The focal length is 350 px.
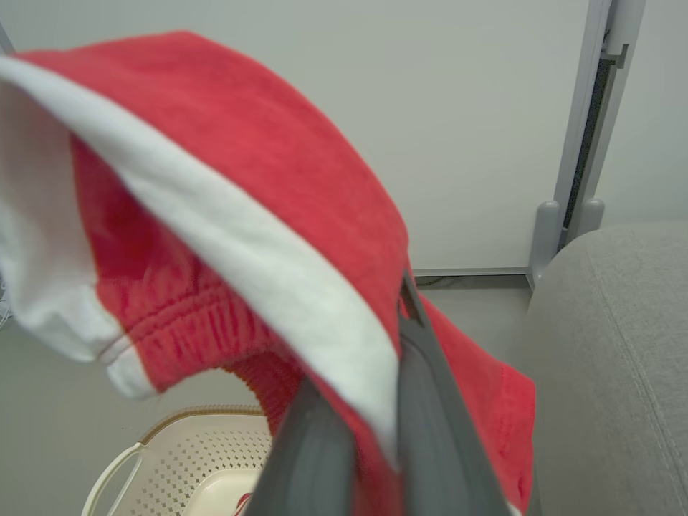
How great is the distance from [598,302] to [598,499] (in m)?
0.169

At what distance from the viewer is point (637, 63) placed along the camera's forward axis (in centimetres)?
46.8

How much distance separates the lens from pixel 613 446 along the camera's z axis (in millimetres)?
232

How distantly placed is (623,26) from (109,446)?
3.567 feet

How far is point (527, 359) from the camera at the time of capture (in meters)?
0.459

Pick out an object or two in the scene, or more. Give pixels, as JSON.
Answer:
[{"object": "shorts", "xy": [249, 180]}]

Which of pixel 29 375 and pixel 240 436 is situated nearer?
pixel 240 436

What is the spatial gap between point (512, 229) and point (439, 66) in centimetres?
34.7

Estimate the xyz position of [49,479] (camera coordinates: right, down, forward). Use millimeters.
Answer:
(-509, 383, 626)

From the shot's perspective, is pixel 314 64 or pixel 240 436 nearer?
pixel 240 436

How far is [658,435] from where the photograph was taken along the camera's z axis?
20.6 centimetres

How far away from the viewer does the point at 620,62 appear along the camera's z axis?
0.473m

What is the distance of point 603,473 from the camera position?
23.3cm

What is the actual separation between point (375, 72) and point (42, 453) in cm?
90.2

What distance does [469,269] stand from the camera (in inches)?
30.03

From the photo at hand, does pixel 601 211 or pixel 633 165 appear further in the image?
pixel 601 211

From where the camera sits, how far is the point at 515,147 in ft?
1.911

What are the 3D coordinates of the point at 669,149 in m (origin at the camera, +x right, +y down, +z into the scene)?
(0.557, -0.188, 0.528)
